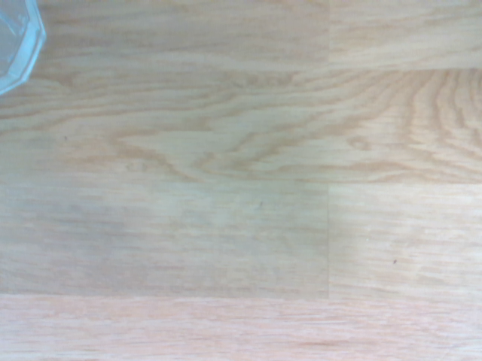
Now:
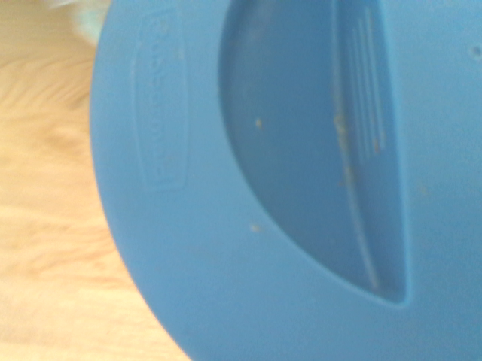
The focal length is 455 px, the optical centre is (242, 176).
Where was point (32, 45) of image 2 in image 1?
out of view
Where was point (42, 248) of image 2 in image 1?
[258, 116]
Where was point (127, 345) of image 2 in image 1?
[439, 280]
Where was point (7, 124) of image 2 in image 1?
out of view
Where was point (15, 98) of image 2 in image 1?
out of view
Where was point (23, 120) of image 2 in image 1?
out of view
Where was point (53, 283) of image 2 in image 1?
[287, 178]
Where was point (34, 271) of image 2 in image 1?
[249, 158]
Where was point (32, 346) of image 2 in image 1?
[264, 290]
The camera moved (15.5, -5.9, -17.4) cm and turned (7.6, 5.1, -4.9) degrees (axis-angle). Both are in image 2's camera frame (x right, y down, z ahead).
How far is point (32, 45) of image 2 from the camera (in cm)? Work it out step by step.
In image 1: out of view, so can't triangulate
Depth by eye ≈ 40.5 cm
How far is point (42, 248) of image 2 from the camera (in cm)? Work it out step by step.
In image 1: (258, 116)
Lens distortion: small
Corrected for the turn = (258, 116) rotated by (-7.6, -5.1, 4.9) degrees = (220, 176)
Parallax in x = 220 − 42 = 178 px
Pixels from centre = 220 − 242 = -22 px
Depth = (focal length × move right − pixels from centre × move ahead) ÷ parallax = (455 × 15.5 − (-22) × (-17.4)) ÷ 178 = (7052.5 − 382.8) ÷ 178 = 6669.7 ÷ 178 = 37.5 cm
